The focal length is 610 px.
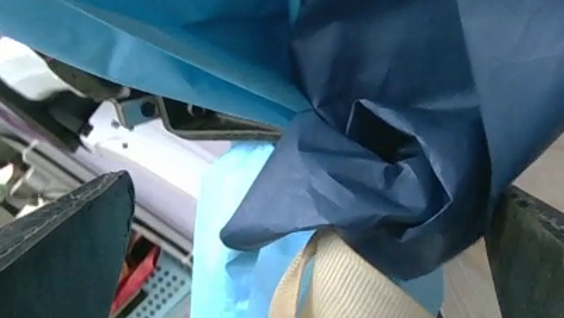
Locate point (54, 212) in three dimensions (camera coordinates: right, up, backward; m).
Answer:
(-0.044, -0.010, -0.121)

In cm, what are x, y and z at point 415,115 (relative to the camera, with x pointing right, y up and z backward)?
(2.9, 0.9, -12.7)

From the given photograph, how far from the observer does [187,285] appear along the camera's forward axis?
972 mm

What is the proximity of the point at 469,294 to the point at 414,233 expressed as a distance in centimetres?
45.0

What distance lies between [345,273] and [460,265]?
0.48 m

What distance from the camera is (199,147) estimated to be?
1.894 ft

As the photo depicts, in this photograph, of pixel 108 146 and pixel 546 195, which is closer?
pixel 546 195

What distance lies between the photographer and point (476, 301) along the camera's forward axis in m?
0.53

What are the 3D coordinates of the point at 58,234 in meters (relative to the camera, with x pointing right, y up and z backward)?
(-0.039, -0.013, -0.111)

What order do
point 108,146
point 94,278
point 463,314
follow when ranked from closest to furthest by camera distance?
point 94,278 < point 463,314 < point 108,146

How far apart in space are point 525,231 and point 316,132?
0.158 feet

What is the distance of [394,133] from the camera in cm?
12.9

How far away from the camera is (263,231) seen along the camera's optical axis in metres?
0.13

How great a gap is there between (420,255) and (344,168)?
0.080 feet

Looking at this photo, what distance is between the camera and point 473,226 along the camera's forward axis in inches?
5.14

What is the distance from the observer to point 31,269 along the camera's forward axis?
0.332 ft

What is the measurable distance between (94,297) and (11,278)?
0.04 metres

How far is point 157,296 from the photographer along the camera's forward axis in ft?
3.18

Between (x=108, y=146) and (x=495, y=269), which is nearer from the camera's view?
(x=495, y=269)

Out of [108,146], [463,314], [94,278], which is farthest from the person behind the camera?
[108,146]

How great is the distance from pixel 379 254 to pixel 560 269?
0.04 meters

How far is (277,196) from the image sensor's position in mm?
130

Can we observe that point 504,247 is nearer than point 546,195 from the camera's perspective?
Yes
